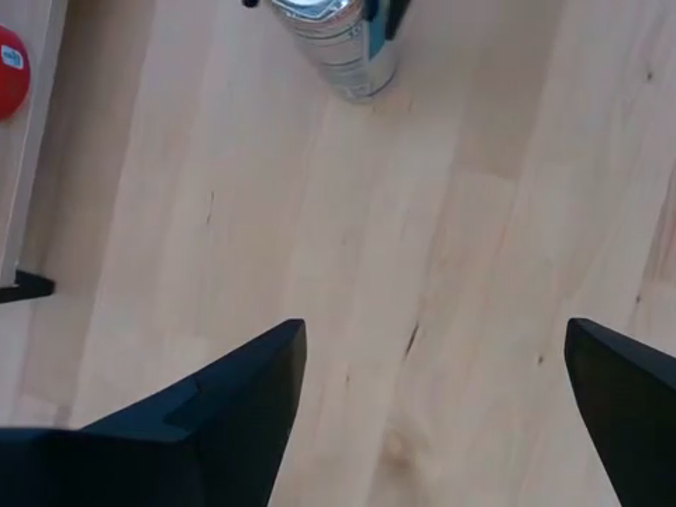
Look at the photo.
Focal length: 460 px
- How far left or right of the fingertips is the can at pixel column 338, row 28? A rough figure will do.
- Left 0.03 m.
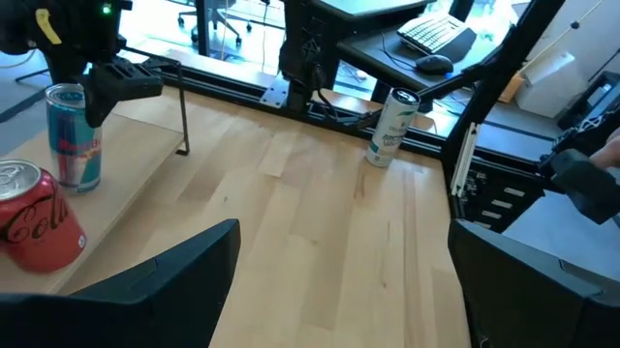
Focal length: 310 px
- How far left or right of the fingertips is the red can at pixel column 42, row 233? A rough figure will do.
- Left 0.27 m.
